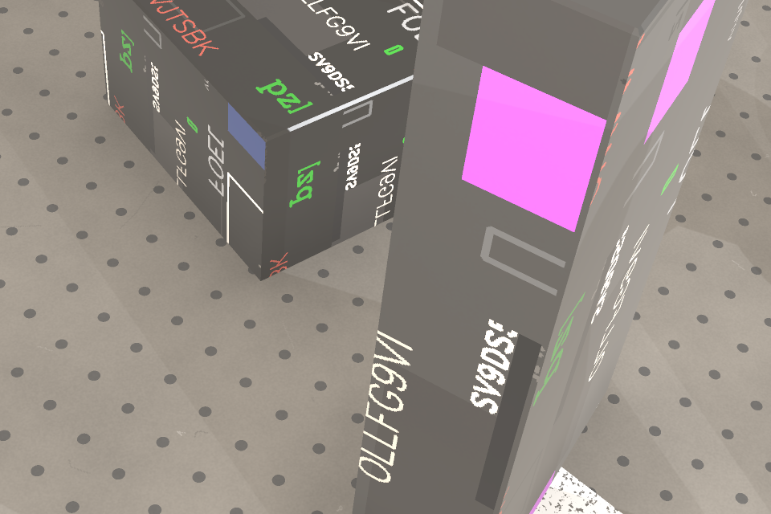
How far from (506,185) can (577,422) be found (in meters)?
0.146

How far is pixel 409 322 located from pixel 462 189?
0.141ft

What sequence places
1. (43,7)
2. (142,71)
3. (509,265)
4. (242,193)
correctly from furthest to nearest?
(43,7) → (142,71) → (242,193) → (509,265)

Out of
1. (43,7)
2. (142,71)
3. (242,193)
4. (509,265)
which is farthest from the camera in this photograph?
(43,7)

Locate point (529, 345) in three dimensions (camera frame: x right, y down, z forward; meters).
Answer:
(0.028, 0.017, 0.260)

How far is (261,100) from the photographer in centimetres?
38.1

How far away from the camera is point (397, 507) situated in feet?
1.063

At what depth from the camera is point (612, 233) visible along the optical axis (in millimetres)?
266

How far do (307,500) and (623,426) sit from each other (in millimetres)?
96

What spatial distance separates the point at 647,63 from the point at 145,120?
10.00 inches

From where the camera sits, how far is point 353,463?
375 mm

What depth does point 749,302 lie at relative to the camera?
429 millimetres

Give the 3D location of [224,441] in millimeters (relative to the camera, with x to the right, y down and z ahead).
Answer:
(-45, 52, 376)

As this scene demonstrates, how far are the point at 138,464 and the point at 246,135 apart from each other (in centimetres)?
9.6

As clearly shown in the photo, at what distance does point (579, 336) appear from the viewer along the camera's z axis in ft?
0.951

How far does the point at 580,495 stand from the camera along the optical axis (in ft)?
1.227

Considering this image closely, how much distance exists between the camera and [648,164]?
26.8cm

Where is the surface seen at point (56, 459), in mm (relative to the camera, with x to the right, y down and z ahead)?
(-90, 56, 367)

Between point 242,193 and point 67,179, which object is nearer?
point 242,193

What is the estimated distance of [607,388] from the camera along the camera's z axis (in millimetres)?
397

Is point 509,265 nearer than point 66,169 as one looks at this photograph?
Yes

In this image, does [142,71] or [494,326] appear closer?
[494,326]

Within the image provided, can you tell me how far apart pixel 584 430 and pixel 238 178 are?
12.6 cm
